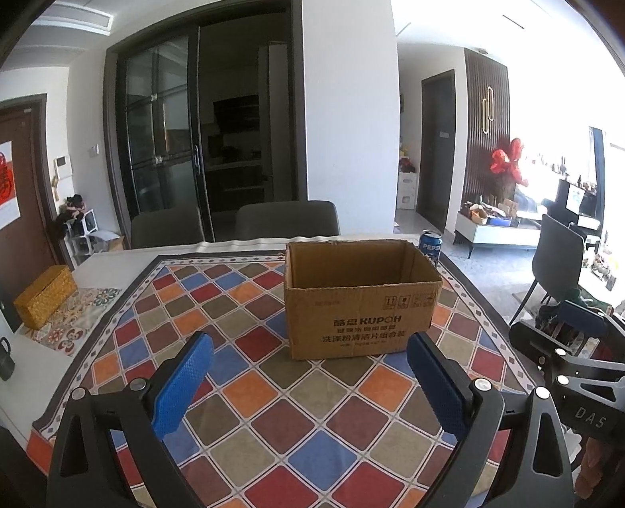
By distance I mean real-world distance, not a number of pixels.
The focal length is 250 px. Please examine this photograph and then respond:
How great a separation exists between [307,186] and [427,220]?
97.58 inches

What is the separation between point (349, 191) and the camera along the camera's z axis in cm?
153.5

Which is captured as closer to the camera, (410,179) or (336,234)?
(336,234)

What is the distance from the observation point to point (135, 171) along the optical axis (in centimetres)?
147.8

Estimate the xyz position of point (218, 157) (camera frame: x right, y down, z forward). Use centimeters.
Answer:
(-137.2, -143.9, 323.7)

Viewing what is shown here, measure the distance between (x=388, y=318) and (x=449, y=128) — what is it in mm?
3171

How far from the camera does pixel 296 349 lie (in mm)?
364

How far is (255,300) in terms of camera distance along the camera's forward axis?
535mm

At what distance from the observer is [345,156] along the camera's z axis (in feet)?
4.69

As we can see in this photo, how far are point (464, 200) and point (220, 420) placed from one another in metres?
2.84

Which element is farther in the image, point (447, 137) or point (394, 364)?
point (447, 137)

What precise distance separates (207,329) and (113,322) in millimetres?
278

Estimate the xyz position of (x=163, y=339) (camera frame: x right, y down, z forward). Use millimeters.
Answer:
(-303, 170, 411)

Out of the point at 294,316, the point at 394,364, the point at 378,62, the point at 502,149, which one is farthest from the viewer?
the point at 502,149

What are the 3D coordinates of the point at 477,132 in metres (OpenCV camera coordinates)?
(1.731, -1.298, 1.924)

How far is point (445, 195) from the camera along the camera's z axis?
2.83m

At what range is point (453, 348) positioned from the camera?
14.89 inches

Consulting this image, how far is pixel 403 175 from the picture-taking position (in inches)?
134.22

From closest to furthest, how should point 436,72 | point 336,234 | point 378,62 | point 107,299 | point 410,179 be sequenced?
point 107,299 < point 336,234 < point 378,62 < point 436,72 < point 410,179

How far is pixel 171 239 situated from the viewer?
906mm

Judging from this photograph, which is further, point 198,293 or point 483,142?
point 483,142

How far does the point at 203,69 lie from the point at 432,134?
3.48m

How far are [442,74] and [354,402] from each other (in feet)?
11.22
